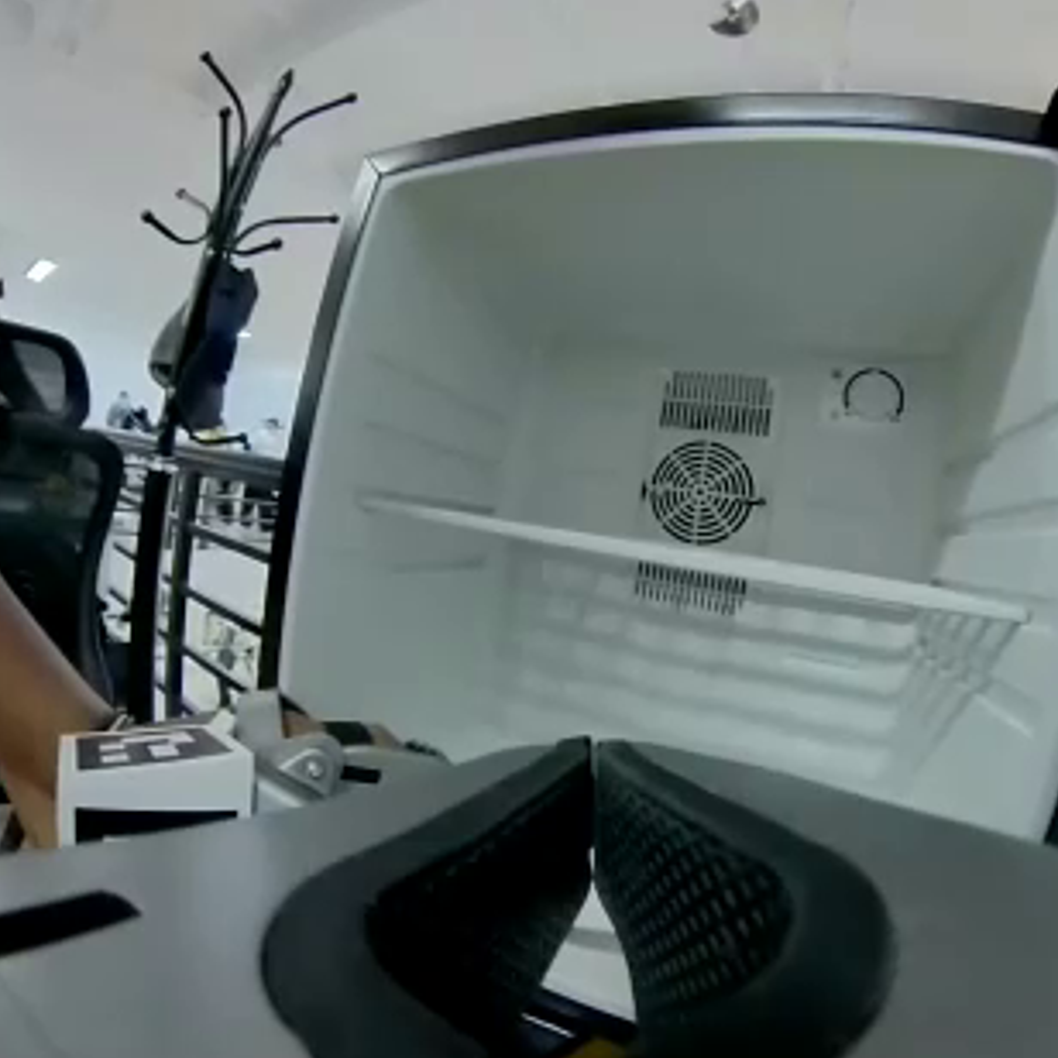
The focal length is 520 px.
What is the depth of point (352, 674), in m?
0.338
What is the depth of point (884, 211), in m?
0.234
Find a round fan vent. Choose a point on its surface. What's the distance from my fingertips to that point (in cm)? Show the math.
Where the fingertips would meet: pixel (550, 717), depth ≈ 10.7 cm
Round fan vent: pixel (702, 492), depth ≈ 42.5 cm
Ahead = object depth − fingertip depth = 42.5 − 10.7 = 31.8 cm
Right of the fingertips ≈ 10.6 cm
Down from the fingertips ≈ -3.7 cm
Total distance = √(ahead² + right² + down²) = √(31.8² + 10.6² + (-3.7)²) = 33.7 cm
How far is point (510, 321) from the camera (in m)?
0.451
